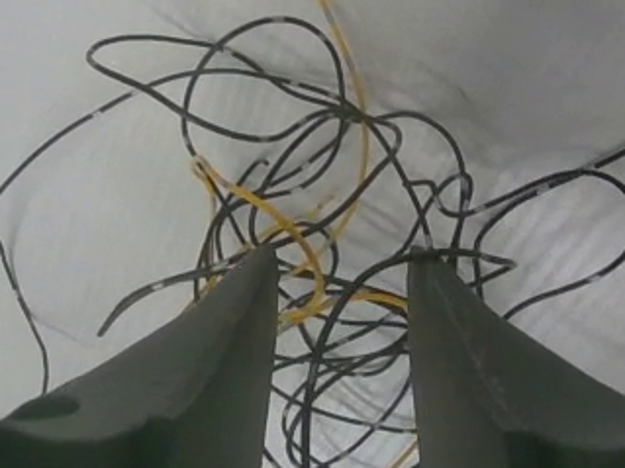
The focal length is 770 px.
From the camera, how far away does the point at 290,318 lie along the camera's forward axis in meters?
0.238

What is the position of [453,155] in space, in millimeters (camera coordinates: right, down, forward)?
(38, -22, 203)

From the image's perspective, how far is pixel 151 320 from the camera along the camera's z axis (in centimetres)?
26.3

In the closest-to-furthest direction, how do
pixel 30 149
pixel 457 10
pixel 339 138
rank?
pixel 457 10
pixel 339 138
pixel 30 149

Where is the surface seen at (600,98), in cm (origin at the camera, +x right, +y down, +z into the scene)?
(7.2, -3.4, 18.5)

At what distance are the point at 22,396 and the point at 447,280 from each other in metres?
0.228

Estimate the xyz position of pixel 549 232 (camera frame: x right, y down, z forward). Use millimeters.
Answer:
(63, -1, 201)

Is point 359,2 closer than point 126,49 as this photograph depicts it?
Yes

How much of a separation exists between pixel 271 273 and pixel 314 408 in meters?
0.129

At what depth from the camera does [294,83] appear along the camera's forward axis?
0.213m

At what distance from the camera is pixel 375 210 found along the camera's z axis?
21.7 centimetres

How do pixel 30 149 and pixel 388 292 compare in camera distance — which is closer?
pixel 388 292

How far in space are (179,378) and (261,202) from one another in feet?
0.475

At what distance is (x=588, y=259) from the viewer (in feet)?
0.656

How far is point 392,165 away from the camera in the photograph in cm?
21.1

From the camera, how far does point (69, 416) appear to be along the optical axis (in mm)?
74

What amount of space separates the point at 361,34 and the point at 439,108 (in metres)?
0.029

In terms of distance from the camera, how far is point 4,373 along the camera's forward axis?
301 millimetres

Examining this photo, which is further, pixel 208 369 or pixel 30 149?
pixel 30 149

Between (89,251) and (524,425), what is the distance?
215 millimetres

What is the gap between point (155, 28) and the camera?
0.729 feet

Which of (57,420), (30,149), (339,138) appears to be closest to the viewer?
(57,420)
